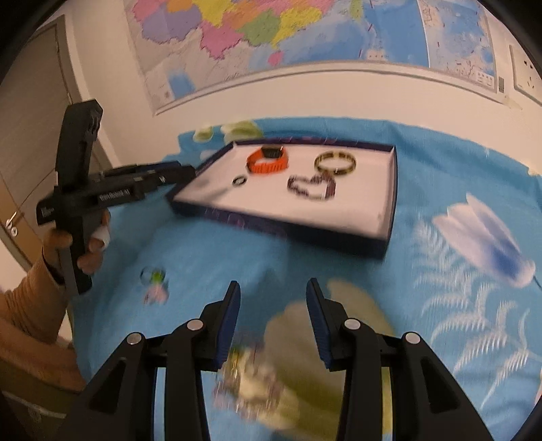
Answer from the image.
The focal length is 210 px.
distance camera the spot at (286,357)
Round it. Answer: 13 cm
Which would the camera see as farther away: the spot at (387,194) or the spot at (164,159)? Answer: the spot at (164,159)
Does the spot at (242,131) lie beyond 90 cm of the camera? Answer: no
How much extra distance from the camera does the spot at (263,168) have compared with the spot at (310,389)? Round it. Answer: 19 cm
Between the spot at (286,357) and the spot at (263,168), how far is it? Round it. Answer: 25 cm
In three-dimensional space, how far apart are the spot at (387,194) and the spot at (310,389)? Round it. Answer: 22 cm
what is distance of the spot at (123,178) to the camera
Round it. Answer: 14 cm
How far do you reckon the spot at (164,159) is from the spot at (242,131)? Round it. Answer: 27 cm
